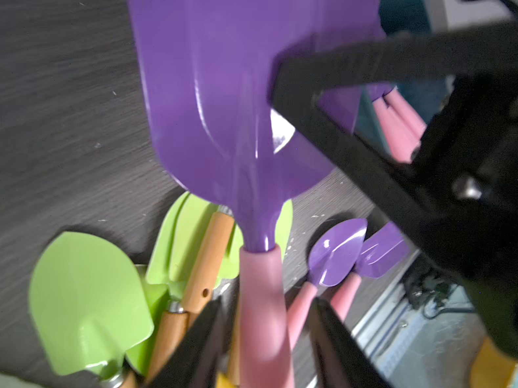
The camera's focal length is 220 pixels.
> Relative to the gripper, how far over to the left or right is the brown handle at (197, 296)? Round it.
5 centimetres to the left
> I need the approach-axis distance from the fingertips to the brown handle at (197, 296). Round it.
6 centimetres
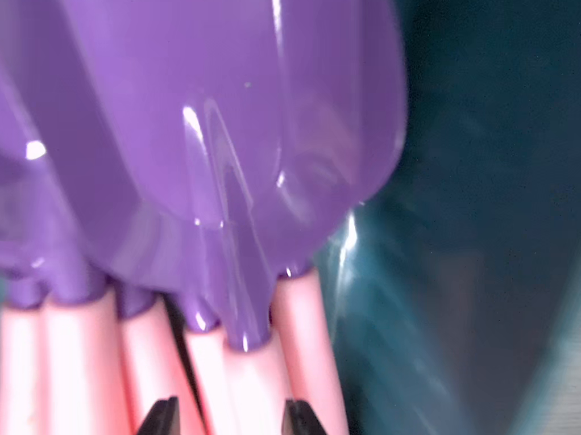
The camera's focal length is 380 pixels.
> Relative to the gripper, how far over to the left or right is the pink handle at (150, 355)? Round it.
3 centimetres to the left
> I need the approach-axis distance from the fingertips to the pink handle at (150, 355). Round it.
2 centimetres
